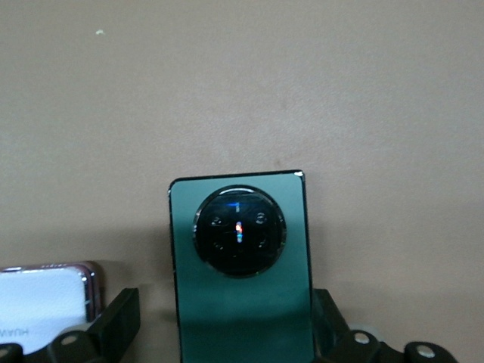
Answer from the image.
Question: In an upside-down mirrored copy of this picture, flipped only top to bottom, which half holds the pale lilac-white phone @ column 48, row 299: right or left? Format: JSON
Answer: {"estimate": "left"}

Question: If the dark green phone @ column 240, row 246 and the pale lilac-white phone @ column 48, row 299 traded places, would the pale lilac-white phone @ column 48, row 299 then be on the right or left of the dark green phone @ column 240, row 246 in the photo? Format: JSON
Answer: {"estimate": "right"}

